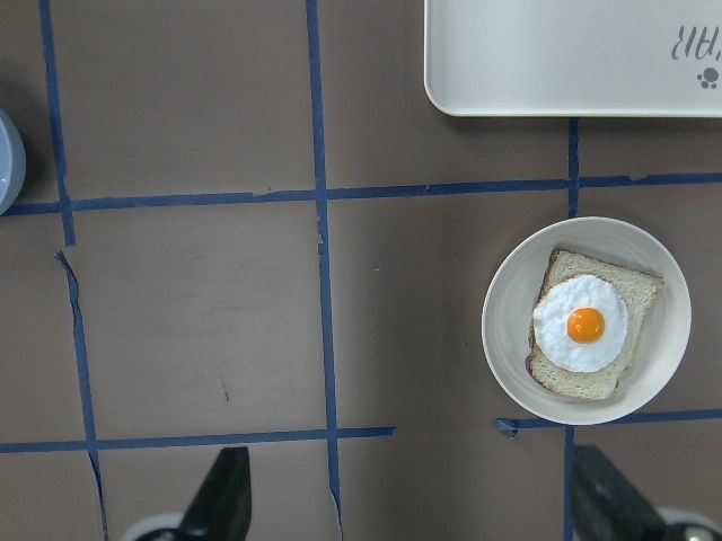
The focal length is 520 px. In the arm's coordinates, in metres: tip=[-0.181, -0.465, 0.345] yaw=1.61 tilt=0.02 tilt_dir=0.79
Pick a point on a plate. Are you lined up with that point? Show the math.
Plate: at (607, 239)
Where the gripper would land: (371, 287)
Gap right in the picture ~ 0.223 m
Gap up in the picture ~ 0.046 m
Picture right, in the arm's axes = (cos(yaw), sin(yaw)) = (cos(1.61), sin(1.61)) = (-0.039, 0.999)
Picture up, in the arm's axes = (-sin(yaw), cos(yaw)) = (-0.999, -0.039)
Move = gap right * picture right + gap up * picture up = 0.223 * (-0.039, 0.999) + 0.046 * (-0.999, -0.039) = (-0.055, 0.221) m
Goal = tip + move = (-0.181, -0.465) + (-0.055, 0.221) = (-0.236, -0.244) m
Length of the move = sqrt((-0.055)**2 + 0.221**2) = 0.228 m
Lined up (within 0.02 m)? 0.228 >= 0.02, so no
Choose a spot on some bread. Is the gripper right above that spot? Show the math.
Bread: at (637, 287)
Where the gripper would land: (371, 287)
Gap right in the picture ~ 0.251 m
Gap up in the picture ~ 0.000 m
Picture right, in the arm's axes = (cos(yaw), sin(yaw)) = (cos(1.61), sin(1.61)) = (-0.039, 0.999)
Picture up, in the arm's axes = (-sin(yaw), cos(yaw)) = (-0.999, -0.039)
Move = gap right * picture right + gap up * picture up = 0.251 * (-0.039, 0.999) + 0.000 * (-0.999, -0.039) = (-0.010, 0.251) m
Goal = tip + move = (-0.181, -0.465) + (-0.010, 0.251) = (-0.191, -0.214) m
Length of the move = sqrt((-0.010)**2 + 0.251**2) = 0.251 m
Lined up (within 0.02 m)? 0.251 >= 0.02, so no
